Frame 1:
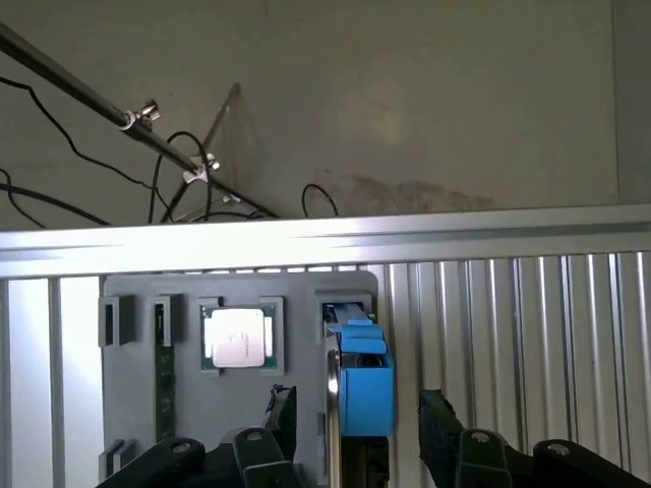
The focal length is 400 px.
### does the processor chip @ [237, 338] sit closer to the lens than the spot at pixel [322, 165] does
Yes

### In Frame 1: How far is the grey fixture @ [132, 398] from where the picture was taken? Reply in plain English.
Roughly 11.7 inches from the viewpoint.

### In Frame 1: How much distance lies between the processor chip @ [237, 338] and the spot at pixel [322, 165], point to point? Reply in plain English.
Roughly 36.0 inches.

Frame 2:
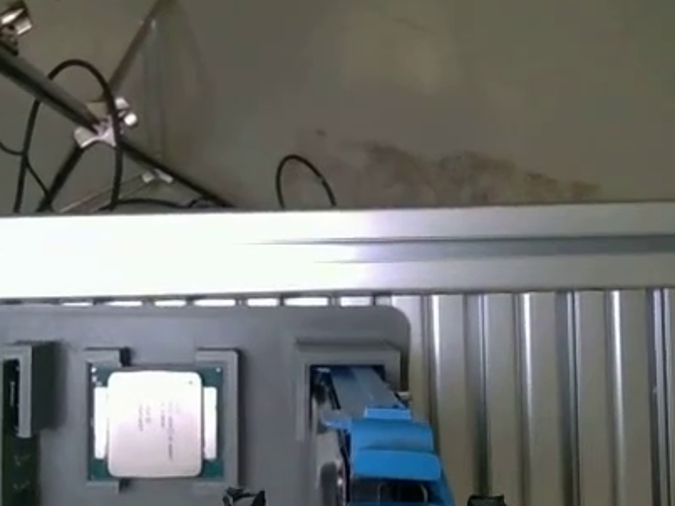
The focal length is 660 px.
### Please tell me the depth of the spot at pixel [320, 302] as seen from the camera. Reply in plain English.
The camera is 11.2 inches from the spot at pixel [320, 302].

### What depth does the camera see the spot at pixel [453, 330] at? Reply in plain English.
It's 11.3 inches away.

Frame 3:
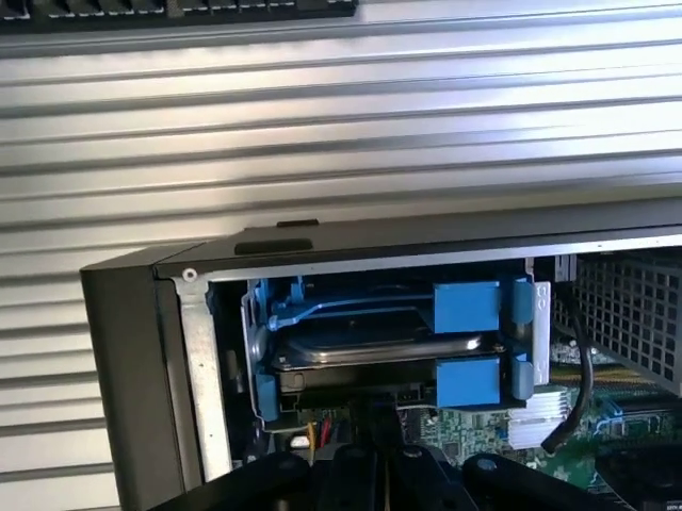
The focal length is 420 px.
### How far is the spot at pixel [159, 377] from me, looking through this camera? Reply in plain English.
6.1 inches, roughly.

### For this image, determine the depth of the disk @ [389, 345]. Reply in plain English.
7.1 inches from the camera.

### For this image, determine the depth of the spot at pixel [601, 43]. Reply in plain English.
I'd say 12.2 inches.

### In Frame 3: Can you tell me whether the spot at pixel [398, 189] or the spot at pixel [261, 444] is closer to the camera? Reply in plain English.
The spot at pixel [261, 444], by the look of it.

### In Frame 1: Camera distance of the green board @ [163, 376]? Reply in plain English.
Depth: 11.2 inches.

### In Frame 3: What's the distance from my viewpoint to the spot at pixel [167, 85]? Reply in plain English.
Looks like 11.9 inches.

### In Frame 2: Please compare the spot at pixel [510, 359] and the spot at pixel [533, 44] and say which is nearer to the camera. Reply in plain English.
It's the spot at pixel [510, 359].

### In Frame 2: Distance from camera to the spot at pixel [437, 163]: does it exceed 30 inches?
Yes

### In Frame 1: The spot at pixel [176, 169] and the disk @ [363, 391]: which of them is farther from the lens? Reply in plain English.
My answer is the spot at pixel [176, 169].

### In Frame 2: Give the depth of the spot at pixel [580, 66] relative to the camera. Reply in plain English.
About 45.9 inches from the camera.

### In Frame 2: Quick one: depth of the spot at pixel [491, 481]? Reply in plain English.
I'd estimate 11.2 inches.

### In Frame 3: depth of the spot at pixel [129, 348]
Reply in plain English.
I'd estimate 6.0 inches.

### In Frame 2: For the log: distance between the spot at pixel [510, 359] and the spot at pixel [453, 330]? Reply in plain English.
Looks like 1.1 inches.

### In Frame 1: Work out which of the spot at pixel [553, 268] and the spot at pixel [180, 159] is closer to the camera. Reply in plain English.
The spot at pixel [553, 268] is closer.

